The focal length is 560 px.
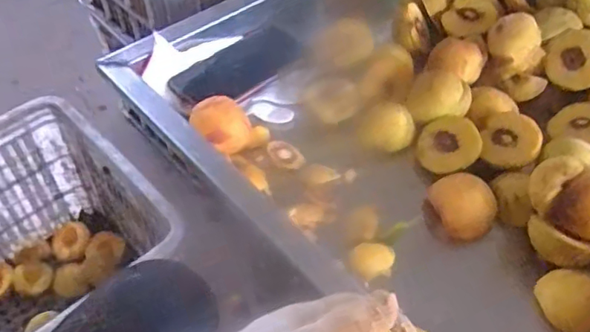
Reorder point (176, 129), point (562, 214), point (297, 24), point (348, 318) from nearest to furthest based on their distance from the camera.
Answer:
point (348, 318) → point (562, 214) → point (176, 129) → point (297, 24)

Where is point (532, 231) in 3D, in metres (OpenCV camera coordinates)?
(0.207, 0.057, 0.485)

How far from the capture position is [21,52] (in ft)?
5.185

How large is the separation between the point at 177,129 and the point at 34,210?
1.666 ft

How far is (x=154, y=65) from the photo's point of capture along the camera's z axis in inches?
23.42

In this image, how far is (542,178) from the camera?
468 mm

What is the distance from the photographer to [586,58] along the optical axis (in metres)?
0.573

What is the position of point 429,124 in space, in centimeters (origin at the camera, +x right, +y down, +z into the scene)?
(13.5, -4.2, 56.1)

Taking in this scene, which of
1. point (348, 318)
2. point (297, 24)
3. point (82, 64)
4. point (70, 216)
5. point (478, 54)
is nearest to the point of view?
point (348, 318)

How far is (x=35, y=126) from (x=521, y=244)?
0.680 metres

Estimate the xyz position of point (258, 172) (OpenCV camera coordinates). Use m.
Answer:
(-0.035, 0.006, 0.536)

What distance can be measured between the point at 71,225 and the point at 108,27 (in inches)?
13.62

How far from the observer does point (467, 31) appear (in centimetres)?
64.7

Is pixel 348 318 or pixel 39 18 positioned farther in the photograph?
pixel 39 18

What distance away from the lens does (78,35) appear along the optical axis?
1389mm

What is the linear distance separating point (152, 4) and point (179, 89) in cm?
21.6

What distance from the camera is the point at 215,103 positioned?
0.542 metres

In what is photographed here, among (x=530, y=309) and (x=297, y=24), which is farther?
(x=297, y=24)

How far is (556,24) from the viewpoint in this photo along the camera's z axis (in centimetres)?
59.7

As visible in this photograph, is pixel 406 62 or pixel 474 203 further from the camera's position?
pixel 406 62

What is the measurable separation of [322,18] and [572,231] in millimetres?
401

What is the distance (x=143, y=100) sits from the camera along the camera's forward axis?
0.539 m

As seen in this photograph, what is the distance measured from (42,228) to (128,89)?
50.5 cm
